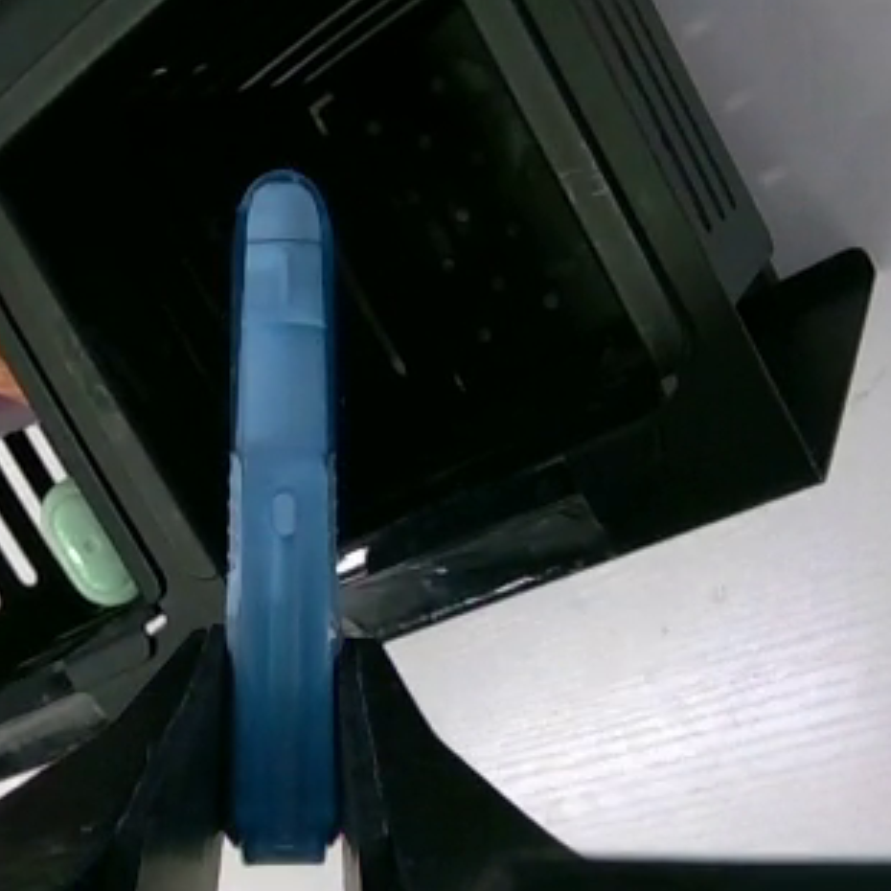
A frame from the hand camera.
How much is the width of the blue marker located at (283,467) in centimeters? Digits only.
1.2
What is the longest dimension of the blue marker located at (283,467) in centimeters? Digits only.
8.3
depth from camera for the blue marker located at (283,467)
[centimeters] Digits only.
13.4
